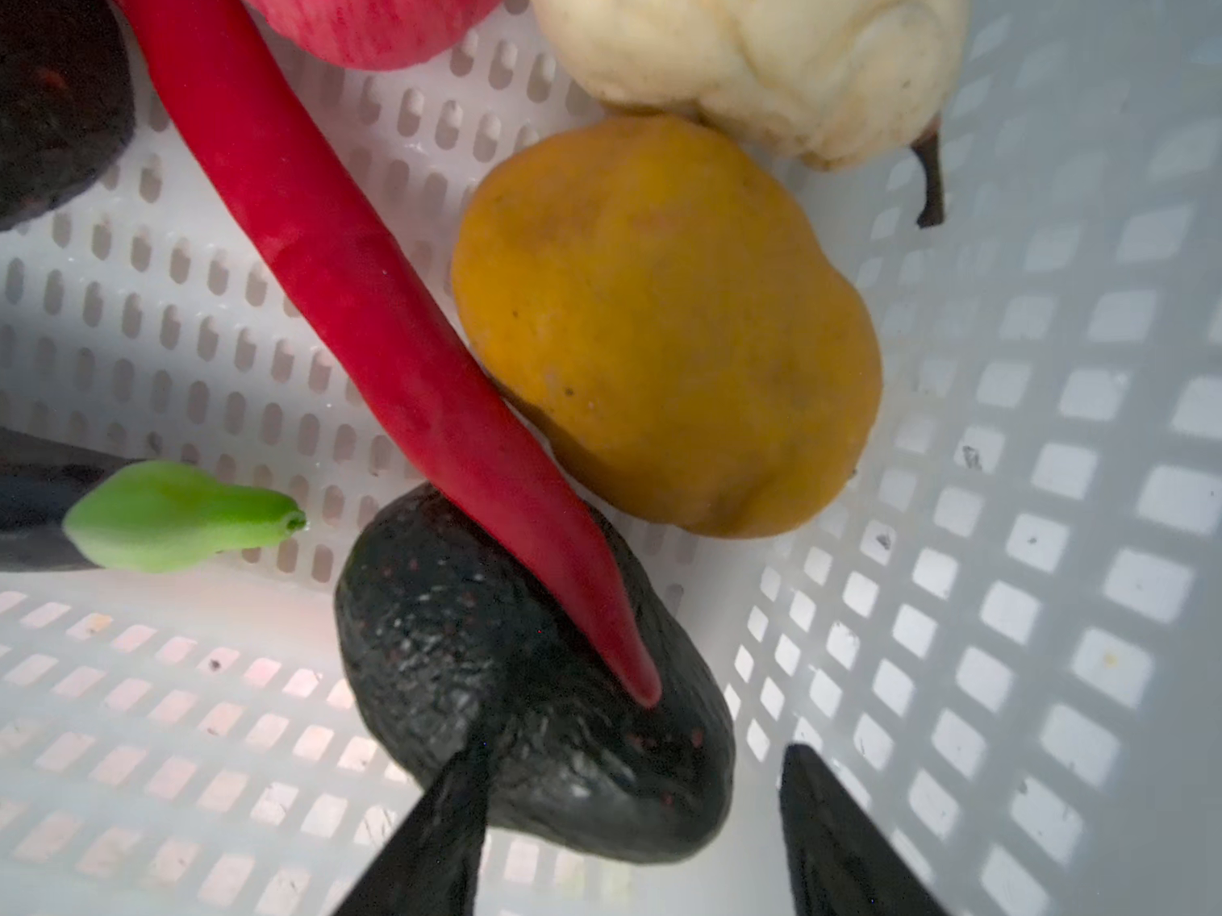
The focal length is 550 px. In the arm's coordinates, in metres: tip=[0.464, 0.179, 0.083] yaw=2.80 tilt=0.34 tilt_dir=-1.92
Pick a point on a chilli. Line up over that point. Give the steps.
Chilli: pixel (342, 294)
Where the gripper would land: (620, 618)
Error right in the picture ≈ -0.056 m
Error up in the picture ≈ 0.080 m
Picture right, in the arm's axes = (cos(yaw), sin(yaw)) = (cos(2.80), sin(2.80)) = (-0.942, 0.335)
Picture up, in the arm's axes = (-sin(yaw), cos(yaw)) = (-0.335, -0.942)
Move = error right × picture right + error up × picture up = -0.056 × (-0.942, 0.335) + 0.080 × (-0.335, -0.942) = (0.026, -0.094) m
New position = tip + move = (0.464, 0.179) + (0.026, -0.094) = (0.490, 0.085) m
Length of the move = √(0.026² + (-0.094)²) = 0.098 m
Lined up before the move (within 0.02 m)? 0.098 ≥ 0.02, so no
